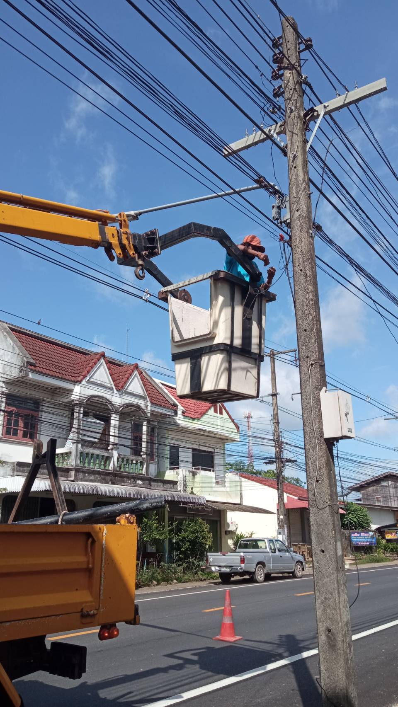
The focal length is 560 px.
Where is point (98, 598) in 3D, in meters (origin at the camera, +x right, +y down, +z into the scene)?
(-0.67, 1.65, 3.78)

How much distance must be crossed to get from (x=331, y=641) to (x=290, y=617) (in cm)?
725

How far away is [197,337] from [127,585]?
2.25 meters

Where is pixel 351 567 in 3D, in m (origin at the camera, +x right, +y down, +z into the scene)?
(7.89, 11.07, 29.17)

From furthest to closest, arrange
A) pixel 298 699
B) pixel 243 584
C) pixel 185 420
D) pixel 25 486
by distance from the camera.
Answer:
pixel 185 420
pixel 243 584
pixel 298 699
pixel 25 486

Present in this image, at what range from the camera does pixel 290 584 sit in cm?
1952

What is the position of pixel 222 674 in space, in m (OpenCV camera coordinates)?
(0.30, 3.99, 7.00)

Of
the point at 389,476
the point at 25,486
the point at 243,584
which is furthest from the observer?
the point at 389,476

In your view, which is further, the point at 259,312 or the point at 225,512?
the point at 225,512

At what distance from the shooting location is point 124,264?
5.64 meters

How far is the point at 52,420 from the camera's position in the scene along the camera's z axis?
20.3 meters

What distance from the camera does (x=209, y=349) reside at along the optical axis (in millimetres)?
5180

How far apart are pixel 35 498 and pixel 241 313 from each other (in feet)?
55.8

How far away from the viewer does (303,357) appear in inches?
225

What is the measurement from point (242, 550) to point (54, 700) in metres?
16.1

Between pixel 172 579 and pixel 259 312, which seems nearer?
pixel 259 312

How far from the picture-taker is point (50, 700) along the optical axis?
5.95m

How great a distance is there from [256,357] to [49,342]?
18.1 m

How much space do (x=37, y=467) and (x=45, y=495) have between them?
1578cm

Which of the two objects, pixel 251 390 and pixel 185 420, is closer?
pixel 251 390

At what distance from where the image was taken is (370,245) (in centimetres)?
1140

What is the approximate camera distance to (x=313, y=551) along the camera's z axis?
519 centimetres

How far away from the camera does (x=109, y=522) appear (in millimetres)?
8312
